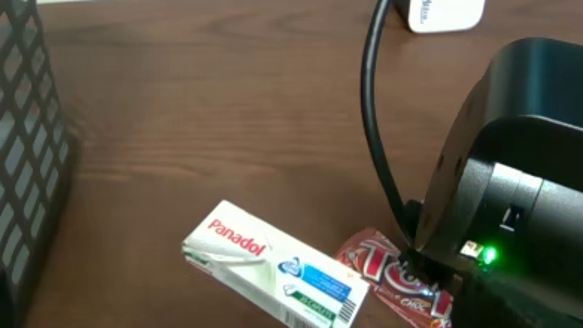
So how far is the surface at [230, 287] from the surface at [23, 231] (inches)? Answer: Close to 5.9 in.
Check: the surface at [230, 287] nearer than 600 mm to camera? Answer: Yes
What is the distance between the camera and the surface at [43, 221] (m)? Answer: Approximately 0.343 m.
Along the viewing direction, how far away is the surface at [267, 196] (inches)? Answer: I'd say 16.5 in.
